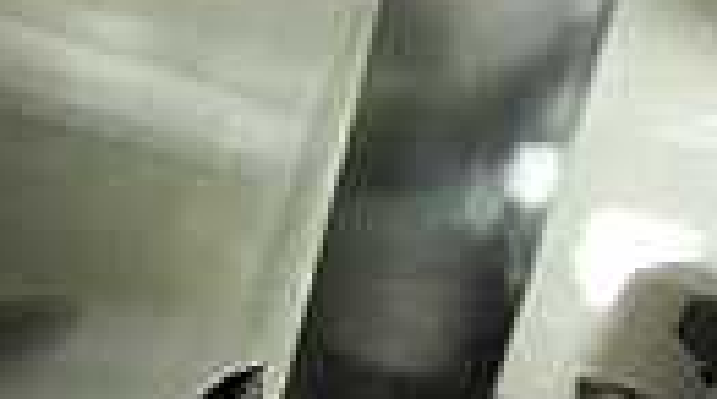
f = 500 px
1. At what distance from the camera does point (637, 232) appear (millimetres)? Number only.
715
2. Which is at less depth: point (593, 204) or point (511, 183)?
point (511, 183)
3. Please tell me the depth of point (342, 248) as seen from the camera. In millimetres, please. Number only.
125
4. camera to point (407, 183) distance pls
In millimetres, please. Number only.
117
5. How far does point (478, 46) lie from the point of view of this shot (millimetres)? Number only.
111
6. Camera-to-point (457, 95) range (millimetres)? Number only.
112
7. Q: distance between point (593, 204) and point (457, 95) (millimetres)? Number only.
682
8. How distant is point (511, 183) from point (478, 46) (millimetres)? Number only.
32
